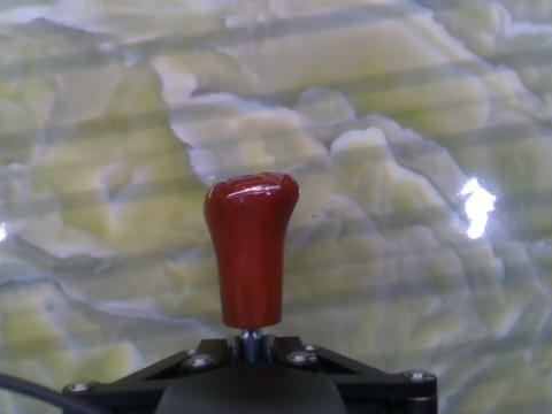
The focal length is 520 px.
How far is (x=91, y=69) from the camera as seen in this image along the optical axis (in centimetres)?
29.6

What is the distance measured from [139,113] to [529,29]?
0.227 meters

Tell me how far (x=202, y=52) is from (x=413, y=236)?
0.527 ft

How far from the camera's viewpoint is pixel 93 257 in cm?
29.8

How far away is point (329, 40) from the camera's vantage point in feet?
0.977

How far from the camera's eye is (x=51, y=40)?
0.295 meters

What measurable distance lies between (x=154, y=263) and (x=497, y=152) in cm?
20.7

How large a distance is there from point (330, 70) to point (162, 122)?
0.101 m

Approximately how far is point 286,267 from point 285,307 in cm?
2.3

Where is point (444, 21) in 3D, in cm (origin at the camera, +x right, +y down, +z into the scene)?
(9.6, -10.6, 29.9)

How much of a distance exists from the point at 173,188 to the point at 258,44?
9.6 centimetres

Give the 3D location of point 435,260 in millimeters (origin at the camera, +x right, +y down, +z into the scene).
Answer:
(92, 31, 303)

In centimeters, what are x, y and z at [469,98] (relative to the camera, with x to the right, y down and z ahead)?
(11.0, -6.2, 30.0)

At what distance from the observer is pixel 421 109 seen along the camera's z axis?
0.984ft

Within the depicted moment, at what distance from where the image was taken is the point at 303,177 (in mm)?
300

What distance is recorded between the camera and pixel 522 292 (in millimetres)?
304

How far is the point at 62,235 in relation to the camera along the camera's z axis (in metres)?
0.298

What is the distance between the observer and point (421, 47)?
11.77 inches
